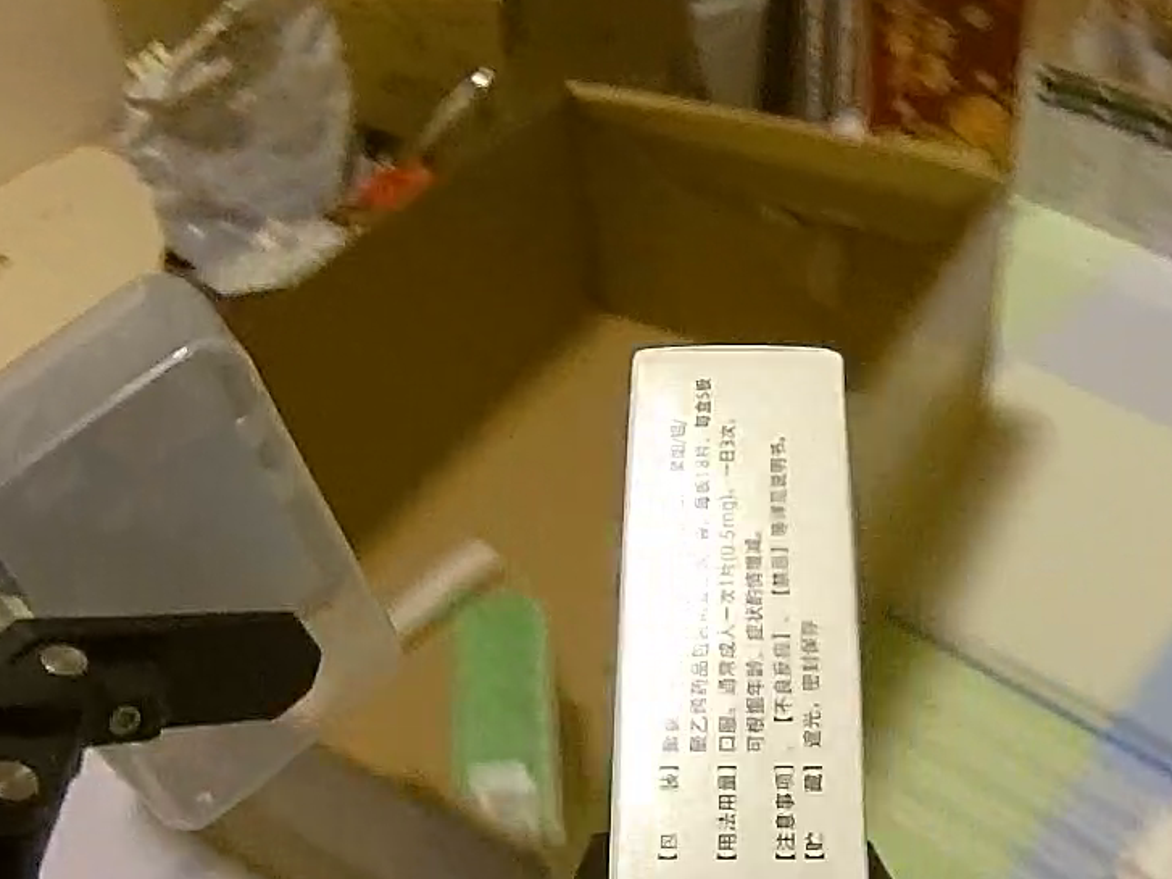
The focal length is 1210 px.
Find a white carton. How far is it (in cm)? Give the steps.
Pixel: (735, 849)
Opposite edges: (615, 774), (861, 774)
Size in pixels = 861 - 615 = 246 px
True size ≈ 2.1 cm
Distance from the camera = focal length * true size / size in pixels = 1210 * 2.1 / 246 = 10.3 cm
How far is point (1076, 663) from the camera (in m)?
0.441
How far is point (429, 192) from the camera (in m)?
0.459
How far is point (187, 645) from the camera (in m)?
0.166
